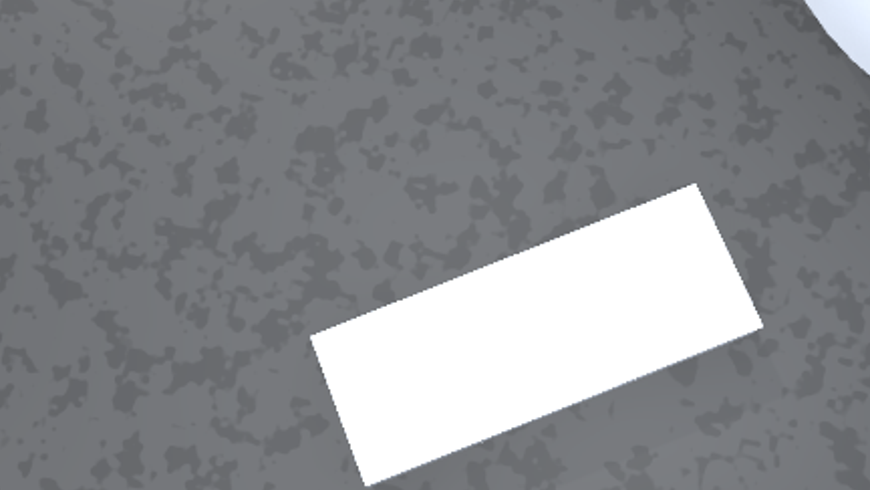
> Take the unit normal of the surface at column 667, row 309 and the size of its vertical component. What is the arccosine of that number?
About 0°
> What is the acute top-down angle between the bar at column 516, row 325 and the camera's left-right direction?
About 22°
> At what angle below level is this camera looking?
About 77°
